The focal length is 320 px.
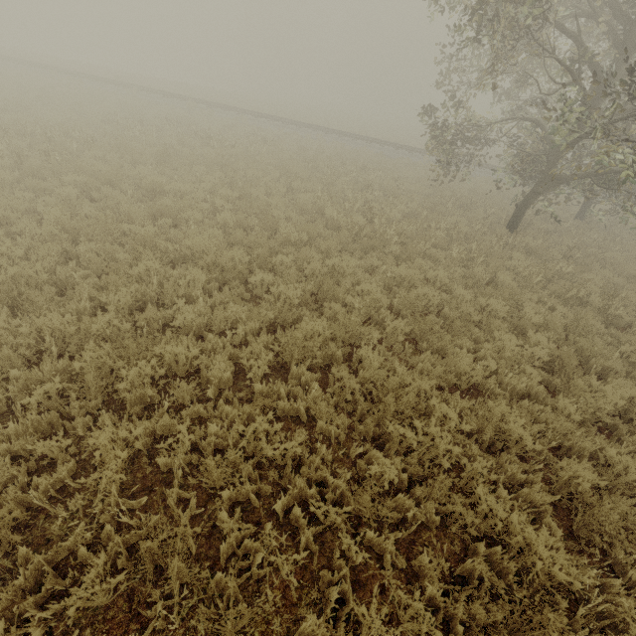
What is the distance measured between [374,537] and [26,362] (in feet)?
16.9

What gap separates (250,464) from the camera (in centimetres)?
383

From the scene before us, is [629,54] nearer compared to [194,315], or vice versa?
[194,315]

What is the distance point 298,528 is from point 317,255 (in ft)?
19.6

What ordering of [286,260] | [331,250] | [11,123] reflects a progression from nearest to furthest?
[286,260] < [331,250] < [11,123]

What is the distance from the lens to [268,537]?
10.9 ft

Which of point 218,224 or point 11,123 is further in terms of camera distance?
point 11,123

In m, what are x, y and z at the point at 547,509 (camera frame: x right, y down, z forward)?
(2.83, 2.36, 3.93)

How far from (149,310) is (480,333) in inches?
252

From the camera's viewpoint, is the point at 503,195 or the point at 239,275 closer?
the point at 239,275

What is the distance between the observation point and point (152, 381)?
477 centimetres

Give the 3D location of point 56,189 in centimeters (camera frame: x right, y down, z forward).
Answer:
(-692, -340, 841)

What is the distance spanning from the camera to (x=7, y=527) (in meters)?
2.83

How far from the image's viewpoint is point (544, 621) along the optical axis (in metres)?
2.77

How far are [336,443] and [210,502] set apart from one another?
1745mm

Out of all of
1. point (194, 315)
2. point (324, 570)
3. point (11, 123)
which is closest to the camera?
point (324, 570)

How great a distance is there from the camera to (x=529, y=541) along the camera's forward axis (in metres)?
3.30

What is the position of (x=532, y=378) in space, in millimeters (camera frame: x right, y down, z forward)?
(4062, 1140, 6031)

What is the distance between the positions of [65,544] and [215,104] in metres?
29.2

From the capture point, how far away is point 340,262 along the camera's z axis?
25.1 ft

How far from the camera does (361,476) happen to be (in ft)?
13.6

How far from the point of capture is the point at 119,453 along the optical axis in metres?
3.25
